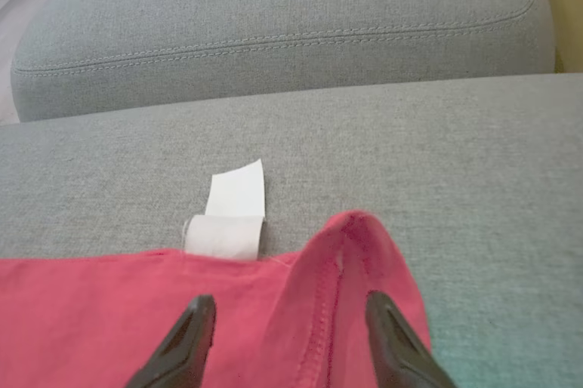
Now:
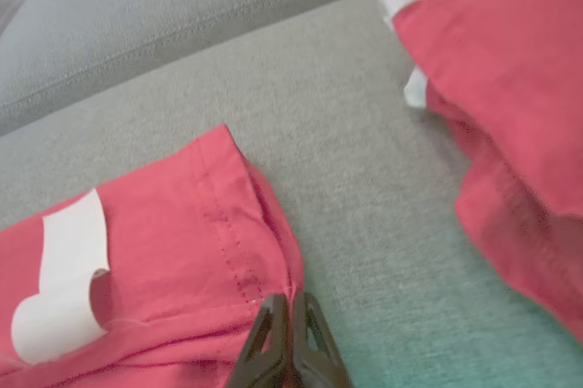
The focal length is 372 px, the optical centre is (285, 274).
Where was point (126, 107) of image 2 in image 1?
[201, 165]
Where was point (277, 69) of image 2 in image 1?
[411, 189]
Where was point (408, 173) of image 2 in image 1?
out of view
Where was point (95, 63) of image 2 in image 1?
[166, 49]
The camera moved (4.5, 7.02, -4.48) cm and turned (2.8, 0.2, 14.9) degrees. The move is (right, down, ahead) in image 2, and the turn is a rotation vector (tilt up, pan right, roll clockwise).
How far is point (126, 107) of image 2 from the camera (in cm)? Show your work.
Same point in image 1: (201, 165)
Lens distortion: small
Without the rotation = (201, 165) rotated by (-2.8, -0.2, -14.9) degrees = (178, 209)
Parallax in y = 209 - 107 = 102 px
Pixels from centre = 209 - 274 = -65 px
Depth = (focal length × move down - pixels from centre × move ahead) / parallax = (372 × 7.02 - (-65) × (-4.48)) / 102 = (2611.44 - 291.2) / 102 = 2320.24 / 102 = 22.7 cm
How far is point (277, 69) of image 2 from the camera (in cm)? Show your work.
Same point in image 1: (411, 189)
Lens distortion: small
Without the rotation = (411, 189) rotated by (-2.8, -0.2, -14.9) degrees = (385, 179)
Parallax in y = 179 - 69 = 110 px
Pixels from centre = 179 - 274 = -95 px
Depth = (focal length × move down - pixels from centre × move ahead) / parallax = (372 × 7.02 - (-95) × (-4.48)) / 110 = (2611.44 - 425.6) / 110 = 2185.84 / 110 = 19.9 cm
